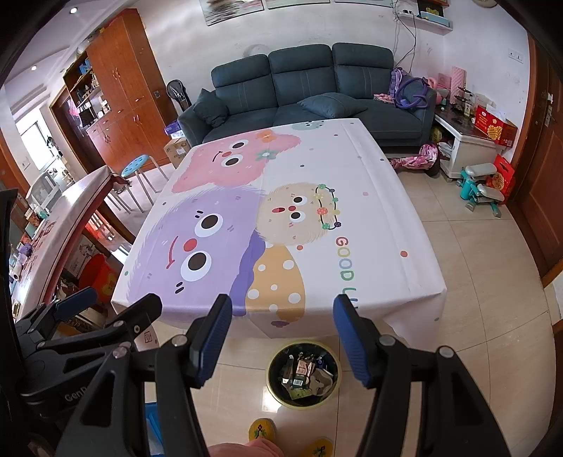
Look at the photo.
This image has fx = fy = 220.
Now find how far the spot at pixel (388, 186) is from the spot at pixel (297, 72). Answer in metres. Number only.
1.74
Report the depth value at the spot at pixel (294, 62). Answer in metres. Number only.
1.38
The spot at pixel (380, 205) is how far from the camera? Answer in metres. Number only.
0.37
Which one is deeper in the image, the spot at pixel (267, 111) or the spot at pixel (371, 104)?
spot at pixel (267, 111)
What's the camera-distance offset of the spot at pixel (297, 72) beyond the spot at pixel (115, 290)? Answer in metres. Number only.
1.09
